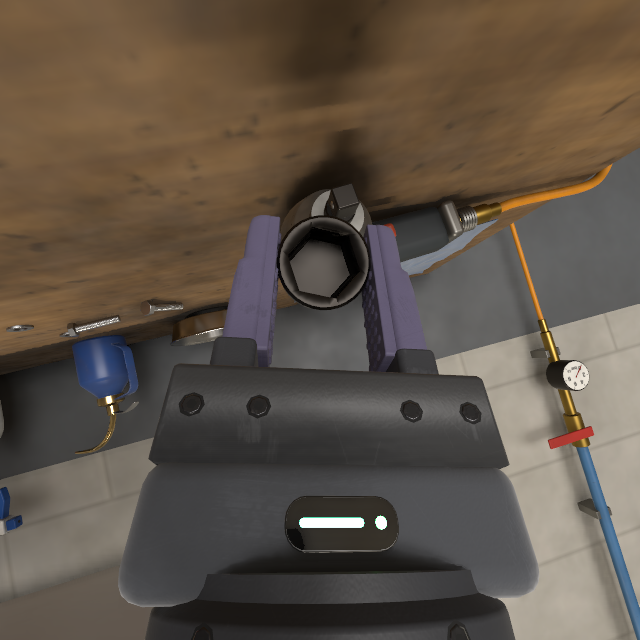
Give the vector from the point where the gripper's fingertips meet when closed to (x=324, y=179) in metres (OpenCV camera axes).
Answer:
(0.003, -0.064, 0.100)

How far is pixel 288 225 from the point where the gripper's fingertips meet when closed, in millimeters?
105

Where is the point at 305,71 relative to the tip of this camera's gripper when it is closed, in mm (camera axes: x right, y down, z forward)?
(-6, -70, 9)

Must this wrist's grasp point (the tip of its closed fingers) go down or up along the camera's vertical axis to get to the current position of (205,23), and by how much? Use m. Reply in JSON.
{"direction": "up", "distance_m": 0.065}

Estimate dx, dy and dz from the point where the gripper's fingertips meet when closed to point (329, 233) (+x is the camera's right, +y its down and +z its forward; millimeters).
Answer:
(3, 2, -13)

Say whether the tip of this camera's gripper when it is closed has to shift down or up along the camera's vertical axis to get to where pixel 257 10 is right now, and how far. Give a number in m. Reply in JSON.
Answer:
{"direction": "up", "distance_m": 0.069}

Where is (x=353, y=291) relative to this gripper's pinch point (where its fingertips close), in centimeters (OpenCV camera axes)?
(1.1, 2.2, -1.7)

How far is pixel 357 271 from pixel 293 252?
24mm

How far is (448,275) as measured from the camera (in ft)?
2.618

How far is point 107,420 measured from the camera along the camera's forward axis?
26.80 inches

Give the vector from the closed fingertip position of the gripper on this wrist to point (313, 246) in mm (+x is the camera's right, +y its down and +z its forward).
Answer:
(-3, 4, -2)

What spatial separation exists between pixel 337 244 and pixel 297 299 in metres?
0.031

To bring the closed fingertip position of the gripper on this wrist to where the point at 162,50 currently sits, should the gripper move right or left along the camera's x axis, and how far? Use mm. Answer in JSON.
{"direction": "left", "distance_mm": 54}

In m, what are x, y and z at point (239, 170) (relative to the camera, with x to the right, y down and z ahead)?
(-0.046, -0.086, 0.191)

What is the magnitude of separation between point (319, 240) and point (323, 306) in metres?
0.030

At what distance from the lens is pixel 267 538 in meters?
0.053

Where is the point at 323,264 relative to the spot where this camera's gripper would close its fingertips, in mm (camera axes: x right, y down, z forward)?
(1, 10, -1)

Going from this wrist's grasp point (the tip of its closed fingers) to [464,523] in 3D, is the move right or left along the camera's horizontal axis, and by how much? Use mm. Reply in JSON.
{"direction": "right", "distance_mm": 24}

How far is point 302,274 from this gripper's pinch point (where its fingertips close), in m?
0.016

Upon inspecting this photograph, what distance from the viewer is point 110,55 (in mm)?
110
